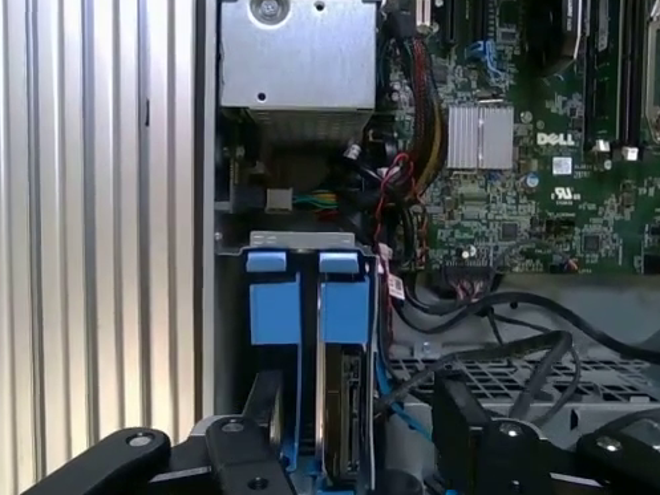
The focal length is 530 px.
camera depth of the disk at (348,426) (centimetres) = 23.6
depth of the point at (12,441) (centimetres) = 37.3
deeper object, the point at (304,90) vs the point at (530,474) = point at (304,90)
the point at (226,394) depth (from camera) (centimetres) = 25.1
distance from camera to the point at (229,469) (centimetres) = 9.3
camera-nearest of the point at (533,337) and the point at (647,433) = point at (647,433)
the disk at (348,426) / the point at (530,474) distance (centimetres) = 14.6
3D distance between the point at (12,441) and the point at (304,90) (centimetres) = 33.9
